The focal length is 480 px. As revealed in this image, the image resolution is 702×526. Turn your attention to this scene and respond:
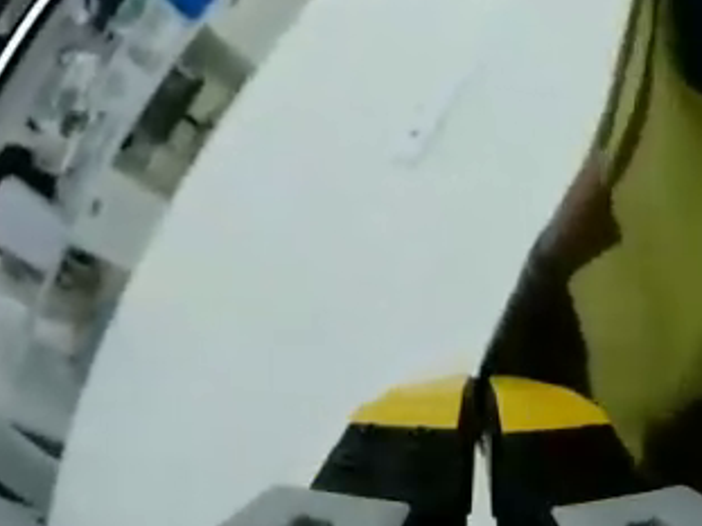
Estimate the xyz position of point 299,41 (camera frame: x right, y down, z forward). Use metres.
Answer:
(-0.115, -0.412, 0.848)

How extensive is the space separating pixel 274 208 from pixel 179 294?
9.42 inches

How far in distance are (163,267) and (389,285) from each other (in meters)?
0.548

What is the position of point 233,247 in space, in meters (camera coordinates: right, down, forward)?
(-0.163, -0.017, 0.651)

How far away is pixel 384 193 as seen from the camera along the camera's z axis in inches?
18.53

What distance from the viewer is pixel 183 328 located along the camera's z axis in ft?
2.183

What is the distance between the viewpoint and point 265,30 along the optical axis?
210.6 centimetres

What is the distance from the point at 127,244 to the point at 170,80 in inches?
52.96

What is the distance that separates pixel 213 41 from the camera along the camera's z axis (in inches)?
83.64

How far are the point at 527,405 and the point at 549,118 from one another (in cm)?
33.3

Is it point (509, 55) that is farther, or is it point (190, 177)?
point (190, 177)

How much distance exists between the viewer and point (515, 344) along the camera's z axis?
0.124m

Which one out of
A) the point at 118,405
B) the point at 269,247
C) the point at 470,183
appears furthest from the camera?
the point at 118,405

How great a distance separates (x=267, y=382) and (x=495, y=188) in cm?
29.7

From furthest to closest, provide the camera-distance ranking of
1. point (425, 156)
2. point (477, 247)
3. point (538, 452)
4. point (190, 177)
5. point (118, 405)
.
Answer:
point (190, 177) > point (118, 405) > point (425, 156) > point (477, 247) > point (538, 452)

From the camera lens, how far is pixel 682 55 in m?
0.171

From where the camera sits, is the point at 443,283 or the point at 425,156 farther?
the point at 425,156

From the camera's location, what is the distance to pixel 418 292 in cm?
38.9

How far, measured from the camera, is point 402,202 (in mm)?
447

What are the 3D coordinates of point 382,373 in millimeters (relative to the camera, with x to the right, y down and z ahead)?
(22, 89, 381)

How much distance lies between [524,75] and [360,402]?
0.329 meters

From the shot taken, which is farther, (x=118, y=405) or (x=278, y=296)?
(x=118, y=405)

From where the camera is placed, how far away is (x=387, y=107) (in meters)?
0.535
